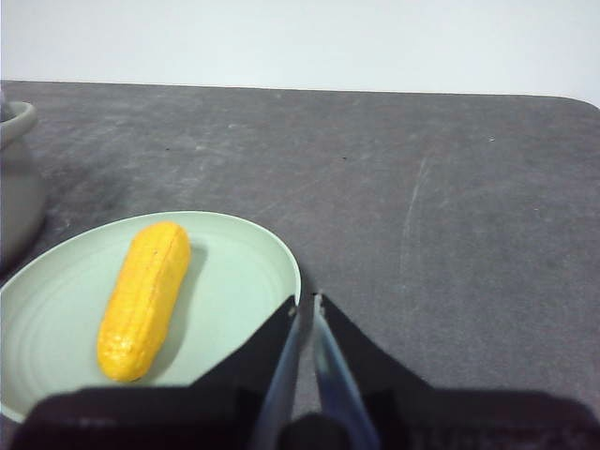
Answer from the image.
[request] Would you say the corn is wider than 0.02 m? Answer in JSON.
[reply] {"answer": true}
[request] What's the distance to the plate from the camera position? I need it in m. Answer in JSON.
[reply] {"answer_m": 0.33}
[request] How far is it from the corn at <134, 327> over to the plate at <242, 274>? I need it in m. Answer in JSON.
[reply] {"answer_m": 0.10}
